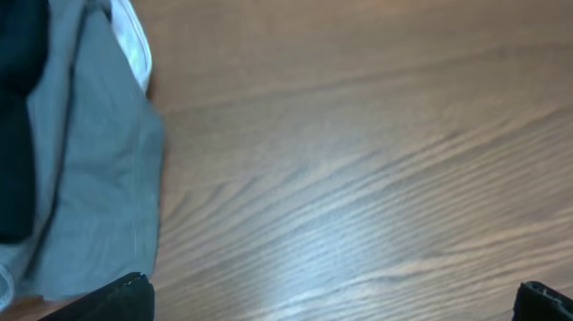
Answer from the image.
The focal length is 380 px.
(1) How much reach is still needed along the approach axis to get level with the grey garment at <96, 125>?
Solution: The grey garment at <96, 125>: 19.7 cm.
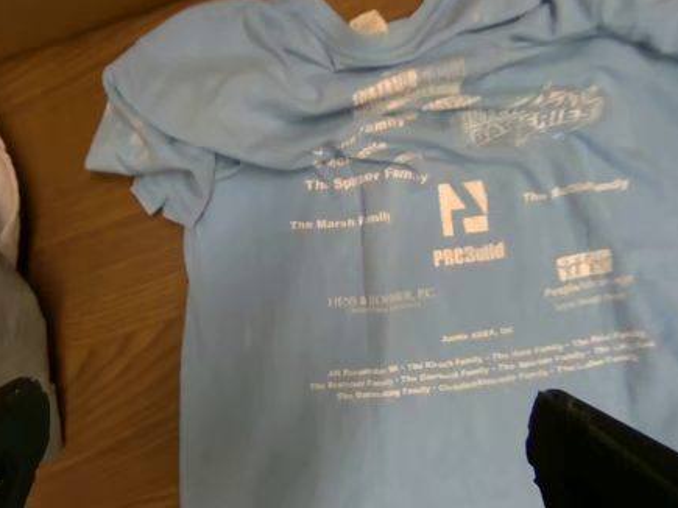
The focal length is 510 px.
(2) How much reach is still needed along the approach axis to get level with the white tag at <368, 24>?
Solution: The white tag at <368, 24>: 36.8 cm.
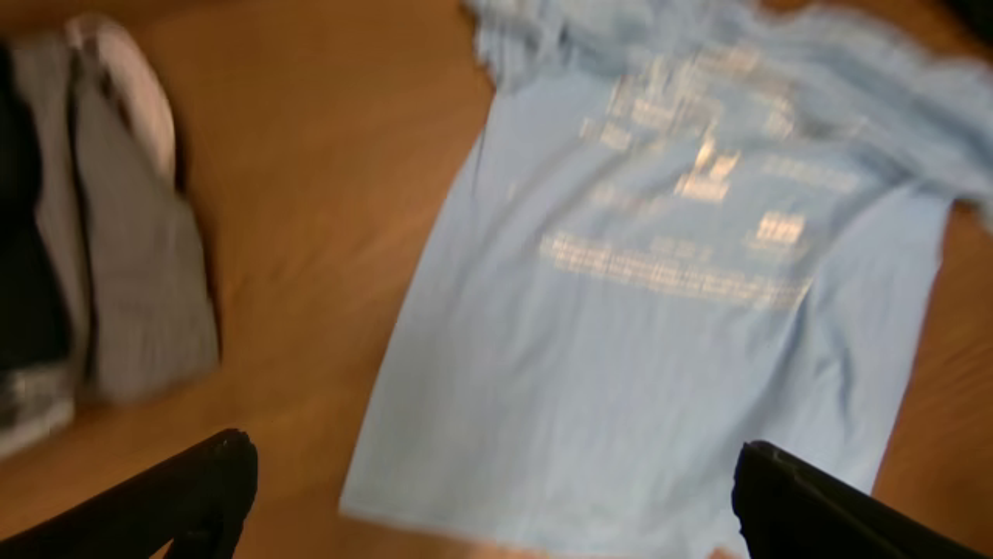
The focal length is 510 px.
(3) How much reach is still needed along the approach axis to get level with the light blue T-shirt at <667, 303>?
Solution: The light blue T-shirt at <667, 303>: 33.4 cm.
